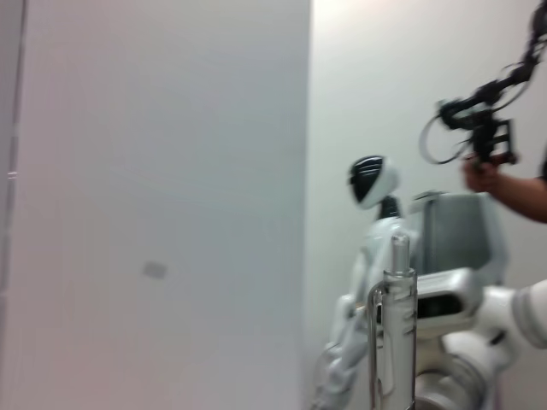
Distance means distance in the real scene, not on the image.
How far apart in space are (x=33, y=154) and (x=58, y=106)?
0.240 ft

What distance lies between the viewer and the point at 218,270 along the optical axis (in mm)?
698

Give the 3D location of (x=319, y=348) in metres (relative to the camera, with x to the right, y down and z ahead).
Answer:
(0.225, 0.623, 2.295)

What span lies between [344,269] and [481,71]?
112.9 centimetres

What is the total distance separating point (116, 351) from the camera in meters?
0.693

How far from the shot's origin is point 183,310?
2.280 feet

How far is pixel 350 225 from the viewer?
234.6 centimetres

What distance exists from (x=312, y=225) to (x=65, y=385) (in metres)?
1.723

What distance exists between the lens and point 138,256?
70.1 cm

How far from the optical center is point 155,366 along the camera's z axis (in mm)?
690

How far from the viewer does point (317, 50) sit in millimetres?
2374

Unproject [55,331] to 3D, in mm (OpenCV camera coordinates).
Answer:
(-281, 165, 697)

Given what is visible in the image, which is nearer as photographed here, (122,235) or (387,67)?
(122,235)

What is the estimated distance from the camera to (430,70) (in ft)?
7.957

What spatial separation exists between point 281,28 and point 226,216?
27.2cm

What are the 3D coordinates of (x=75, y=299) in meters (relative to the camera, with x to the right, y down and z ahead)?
(-0.256, 0.123, 0.700)

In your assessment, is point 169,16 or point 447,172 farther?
point 447,172

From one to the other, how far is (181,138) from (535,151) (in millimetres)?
2188

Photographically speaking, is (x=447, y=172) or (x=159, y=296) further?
(x=447, y=172)

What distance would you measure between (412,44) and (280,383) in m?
2.108

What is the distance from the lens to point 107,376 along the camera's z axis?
2.266ft
